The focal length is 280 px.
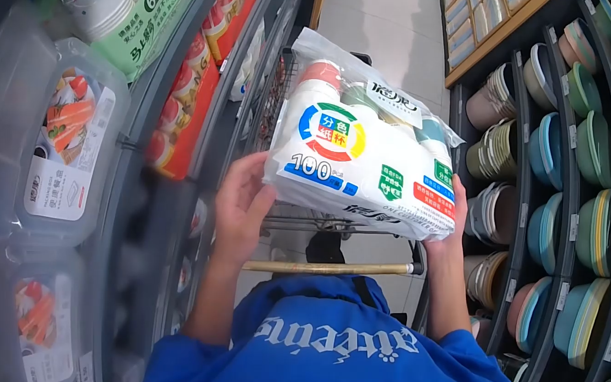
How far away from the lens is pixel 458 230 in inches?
16.30

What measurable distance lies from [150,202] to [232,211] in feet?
1.20

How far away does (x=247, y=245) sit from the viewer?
0.33 m

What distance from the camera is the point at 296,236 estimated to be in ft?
5.32

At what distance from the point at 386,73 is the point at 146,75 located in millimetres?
1942

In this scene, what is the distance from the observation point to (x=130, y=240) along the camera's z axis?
572mm

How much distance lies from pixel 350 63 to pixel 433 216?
0.26 meters

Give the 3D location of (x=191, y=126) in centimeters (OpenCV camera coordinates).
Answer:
(-24.5, -14.0, 56.6)

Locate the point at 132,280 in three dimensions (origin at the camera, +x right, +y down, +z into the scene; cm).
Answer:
(-41.4, 21.2, 56.2)

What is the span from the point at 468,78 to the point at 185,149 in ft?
6.24

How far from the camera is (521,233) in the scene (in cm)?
103.3

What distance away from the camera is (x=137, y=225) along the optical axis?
572 mm

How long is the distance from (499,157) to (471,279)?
719mm

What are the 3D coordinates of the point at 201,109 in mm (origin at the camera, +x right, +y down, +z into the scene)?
(-227, -177, 569)

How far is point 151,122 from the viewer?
333mm

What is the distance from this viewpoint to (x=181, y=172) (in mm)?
577

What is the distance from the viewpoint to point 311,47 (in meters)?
0.40

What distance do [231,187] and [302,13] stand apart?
5.228ft
